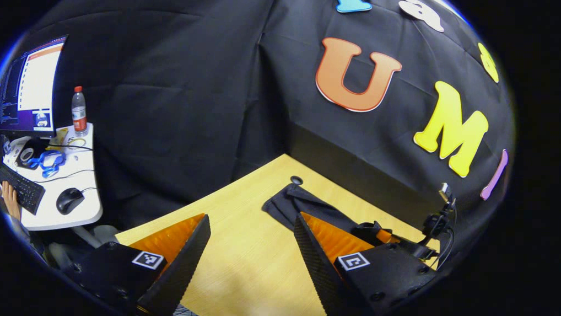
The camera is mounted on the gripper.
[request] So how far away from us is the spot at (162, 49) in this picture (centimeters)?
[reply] 39.0
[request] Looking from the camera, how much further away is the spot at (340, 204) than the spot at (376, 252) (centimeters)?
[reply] 55.0
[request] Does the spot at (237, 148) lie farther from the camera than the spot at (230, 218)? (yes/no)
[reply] yes
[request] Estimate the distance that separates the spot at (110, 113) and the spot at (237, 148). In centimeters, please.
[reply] 62.8
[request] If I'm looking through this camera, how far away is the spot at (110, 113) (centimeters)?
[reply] 38.4
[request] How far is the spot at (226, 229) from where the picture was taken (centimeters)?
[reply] 37.4
